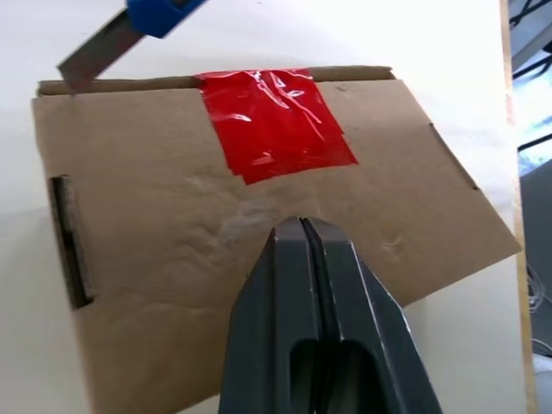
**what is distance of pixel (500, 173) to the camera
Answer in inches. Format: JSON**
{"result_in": 9.4}

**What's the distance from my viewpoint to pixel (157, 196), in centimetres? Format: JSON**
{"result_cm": 10.2}

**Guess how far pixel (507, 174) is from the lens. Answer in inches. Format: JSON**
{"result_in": 9.5}

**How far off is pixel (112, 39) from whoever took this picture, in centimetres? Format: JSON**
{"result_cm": 10.4}

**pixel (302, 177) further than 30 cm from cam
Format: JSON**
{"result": false}

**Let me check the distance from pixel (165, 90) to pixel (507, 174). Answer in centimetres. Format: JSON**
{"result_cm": 22.6}

